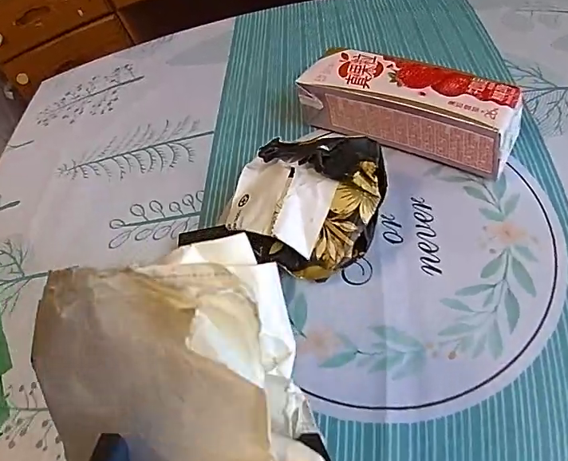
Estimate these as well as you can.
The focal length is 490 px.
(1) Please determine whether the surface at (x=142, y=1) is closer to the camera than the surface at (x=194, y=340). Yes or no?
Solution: No
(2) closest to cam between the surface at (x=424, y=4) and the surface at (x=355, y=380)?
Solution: For the surface at (x=424, y=4) versus the surface at (x=355, y=380), closer to the camera is the surface at (x=355, y=380).
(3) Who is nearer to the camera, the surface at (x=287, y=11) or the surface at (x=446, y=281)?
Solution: Looking at the surface at (x=287, y=11) and the surface at (x=446, y=281), the camera sits closer to the surface at (x=446, y=281).
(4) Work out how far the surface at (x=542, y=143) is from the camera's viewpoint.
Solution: The depth of the surface at (x=542, y=143) is 0.283 m.
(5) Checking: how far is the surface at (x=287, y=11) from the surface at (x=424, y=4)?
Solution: From the surface at (x=287, y=11) to the surface at (x=424, y=4) it is 0.133 m.
